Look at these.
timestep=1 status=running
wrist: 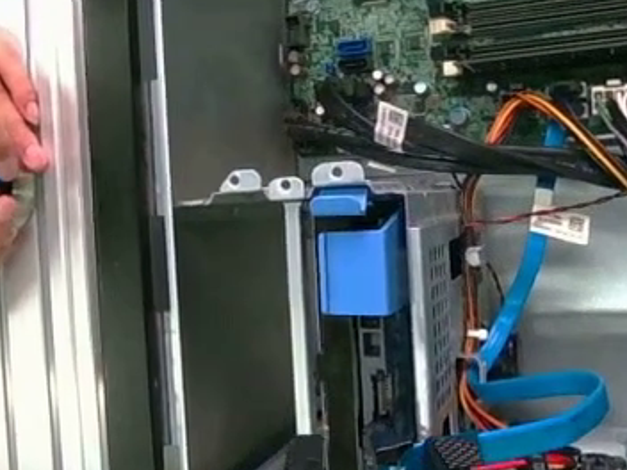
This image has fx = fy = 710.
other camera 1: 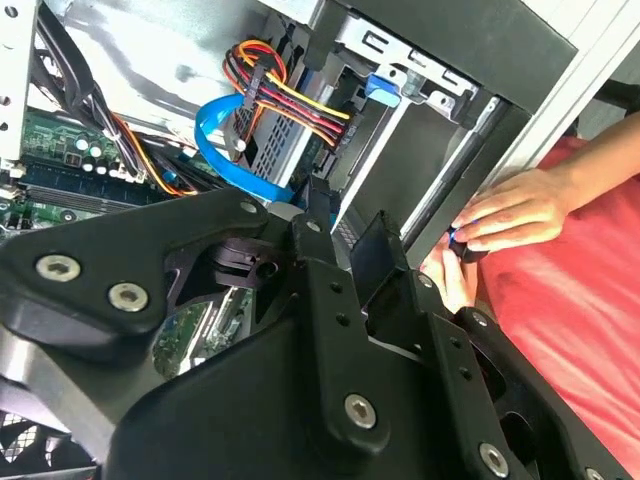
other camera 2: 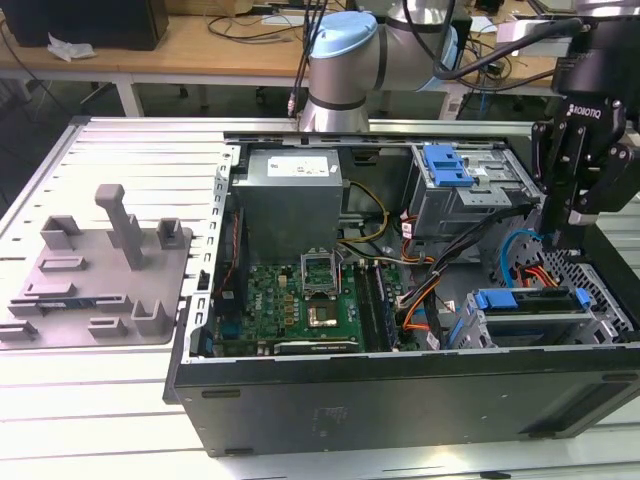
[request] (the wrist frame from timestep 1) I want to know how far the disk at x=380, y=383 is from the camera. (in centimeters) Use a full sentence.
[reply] The picture puts the disk at x=380, y=383 at a depth of 22.6 centimeters.
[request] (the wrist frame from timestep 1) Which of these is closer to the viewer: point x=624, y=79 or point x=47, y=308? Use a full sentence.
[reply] Checking point x=624, y=79 against point x=47, y=308, the one with less depth is point x=624, y=79.
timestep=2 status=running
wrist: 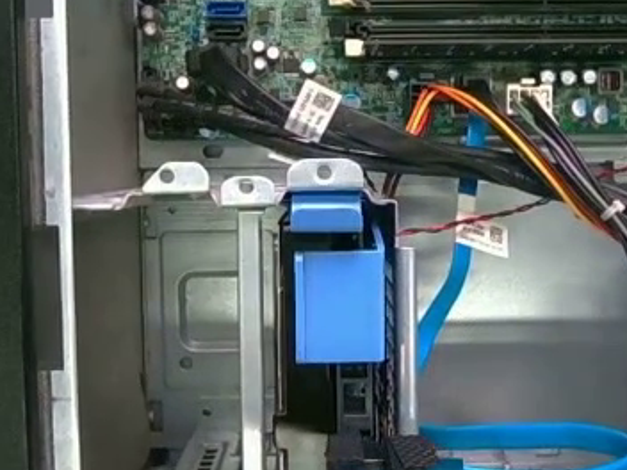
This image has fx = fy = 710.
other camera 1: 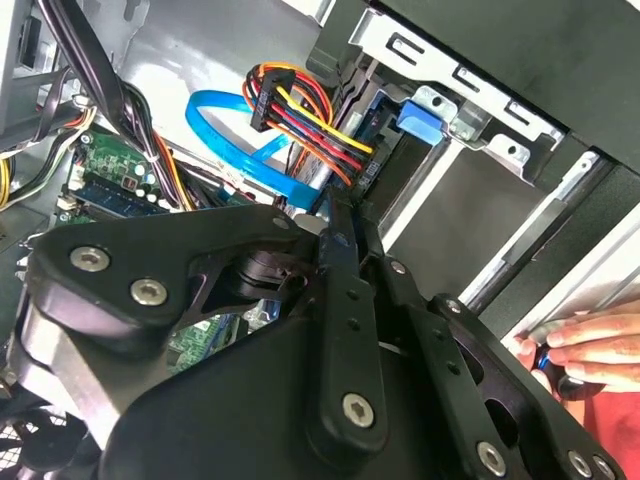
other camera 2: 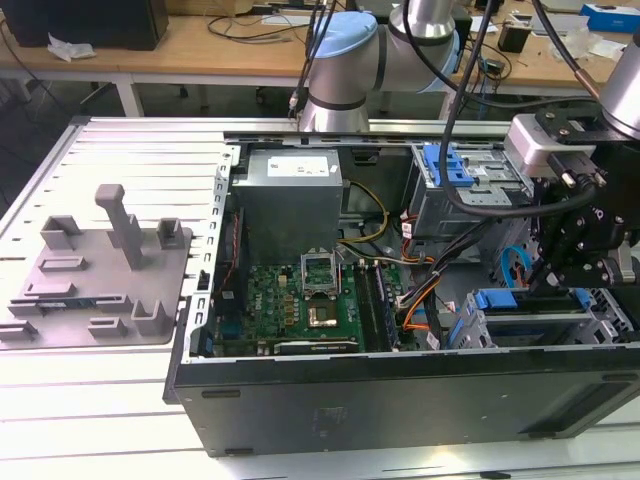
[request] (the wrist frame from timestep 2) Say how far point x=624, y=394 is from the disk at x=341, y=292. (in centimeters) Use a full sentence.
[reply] The distance separating point x=624, y=394 and the disk at x=341, y=292 is roughly 22.3 centimeters.
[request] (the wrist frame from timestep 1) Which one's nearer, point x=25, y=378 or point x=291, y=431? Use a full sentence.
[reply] Weighing point x=25, y=378 against point x=291, y=431 for camera distance, the nearer is point x=291, y=431.
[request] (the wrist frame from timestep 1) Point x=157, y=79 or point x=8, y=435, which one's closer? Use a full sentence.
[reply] When point x=8, y=435 and point x=157, y=79 are compared by distance to the camera, the closer is point x=157, y=79.
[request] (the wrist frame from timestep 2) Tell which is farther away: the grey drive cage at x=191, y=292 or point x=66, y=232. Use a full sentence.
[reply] Between point x=66, y=232 and the grey drive cage at x=191, y=292, the one that lies farther from the camera is the grey drive cage at x=191, y=292.
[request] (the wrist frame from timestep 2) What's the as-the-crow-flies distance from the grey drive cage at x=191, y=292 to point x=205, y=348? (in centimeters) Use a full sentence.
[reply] The distance of the grey drive cage at x=191, y=292 from point x=205, y=348 is about 2.6 centimeters.
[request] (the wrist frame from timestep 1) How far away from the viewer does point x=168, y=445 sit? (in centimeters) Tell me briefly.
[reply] The range from the camera to point x=168, y=445 is 24.0 centimeters.
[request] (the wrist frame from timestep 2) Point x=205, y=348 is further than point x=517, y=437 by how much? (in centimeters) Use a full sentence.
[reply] Subtracting the depth of point x=517, y=437 from that of point x=205, y=348 gives 11.2 centimeters.
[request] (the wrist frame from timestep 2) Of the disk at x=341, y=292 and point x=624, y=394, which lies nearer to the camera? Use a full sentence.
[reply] Out of the disk at x=341, y=292 and point x=624, y=394, closest to the camera is the disk at x=341, y=292.
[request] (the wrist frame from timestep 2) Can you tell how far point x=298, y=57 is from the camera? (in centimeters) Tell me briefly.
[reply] Point x=298, y=57 is at a depth of 29.7 centimeters.
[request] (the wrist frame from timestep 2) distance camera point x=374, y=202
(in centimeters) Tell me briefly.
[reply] Along the camera's viewing axis, point x=374, y=202 is 16.8 centimeters out.
